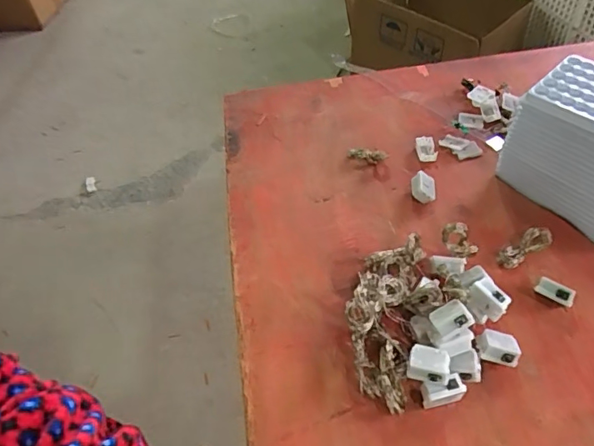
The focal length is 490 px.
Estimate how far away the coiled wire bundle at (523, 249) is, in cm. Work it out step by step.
Edge pixels: (497, 263), (550, 229)
True span ≈ 5.3 cm
Apparent span = √((550 - 497)² + (263 - 229)²) = 63 px
Distance from the camera = focal length × true span / apparent span = 490 × 5.3 / 63 = 41.2 cm
